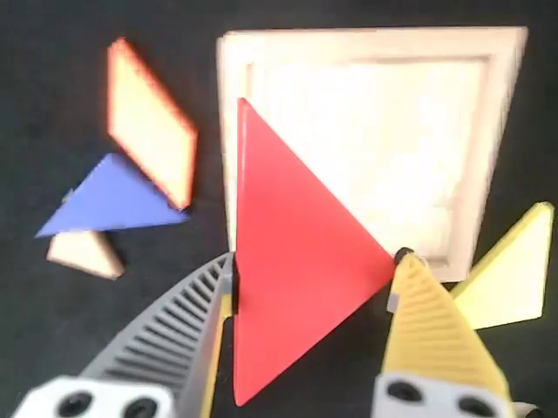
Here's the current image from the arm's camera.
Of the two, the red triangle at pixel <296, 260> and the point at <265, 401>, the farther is the point at <265, 401>.
